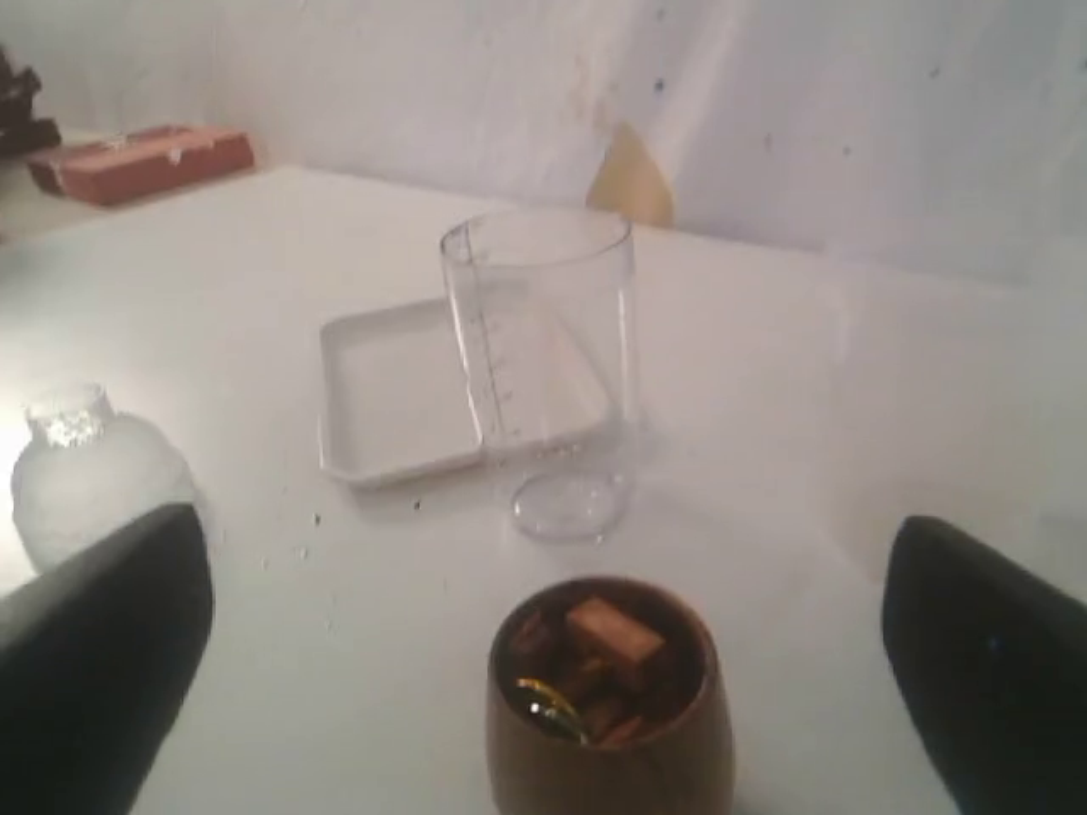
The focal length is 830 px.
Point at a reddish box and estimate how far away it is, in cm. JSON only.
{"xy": [145, 162], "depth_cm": 117.1}
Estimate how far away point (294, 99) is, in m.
1.150
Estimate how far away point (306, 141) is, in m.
1.169
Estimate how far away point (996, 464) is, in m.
0.454
